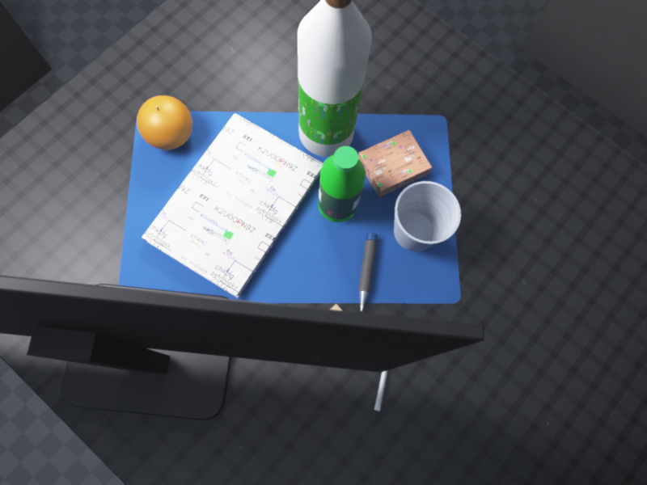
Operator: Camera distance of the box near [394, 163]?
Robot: 79.9 centimeters.
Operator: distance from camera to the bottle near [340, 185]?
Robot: 67.6 centimeters.
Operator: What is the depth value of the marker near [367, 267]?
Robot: 76.0 centimeters.
